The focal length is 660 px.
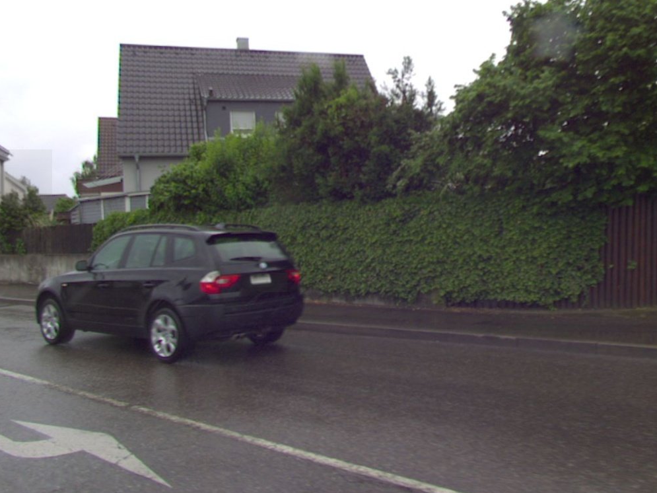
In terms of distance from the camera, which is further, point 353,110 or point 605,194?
point 353,110

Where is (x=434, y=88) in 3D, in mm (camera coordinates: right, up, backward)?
(1959, 2817, -11891)

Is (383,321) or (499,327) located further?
(383,321)

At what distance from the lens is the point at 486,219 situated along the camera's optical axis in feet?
34.6

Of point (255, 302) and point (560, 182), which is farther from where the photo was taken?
point (560, 182)

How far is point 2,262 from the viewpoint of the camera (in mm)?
21952

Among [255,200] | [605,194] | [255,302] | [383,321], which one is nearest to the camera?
[255,302]

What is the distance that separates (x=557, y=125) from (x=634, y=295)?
2821 millimetres

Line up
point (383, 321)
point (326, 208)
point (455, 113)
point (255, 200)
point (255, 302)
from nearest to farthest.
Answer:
point (255, 302), point (455, 113), point (383, 321), point (326, 208), point (255, 200)

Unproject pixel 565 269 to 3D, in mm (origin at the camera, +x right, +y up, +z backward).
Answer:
(3751, -348, -10162)

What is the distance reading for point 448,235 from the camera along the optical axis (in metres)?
10.9

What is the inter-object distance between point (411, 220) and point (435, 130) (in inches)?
62.2

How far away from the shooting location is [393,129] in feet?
38.1

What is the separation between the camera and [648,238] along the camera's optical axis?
983 cm

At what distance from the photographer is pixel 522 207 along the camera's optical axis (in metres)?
10.3

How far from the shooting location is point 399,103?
11860 millimetres

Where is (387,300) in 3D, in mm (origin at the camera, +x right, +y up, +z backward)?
(1092, -946, -11839)

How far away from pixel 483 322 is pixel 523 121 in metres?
3.26

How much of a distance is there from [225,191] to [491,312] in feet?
21.0

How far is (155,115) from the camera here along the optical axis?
24128mm

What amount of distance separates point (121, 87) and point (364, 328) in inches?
731

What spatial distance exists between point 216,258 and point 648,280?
21.9 feet

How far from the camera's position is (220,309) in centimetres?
761
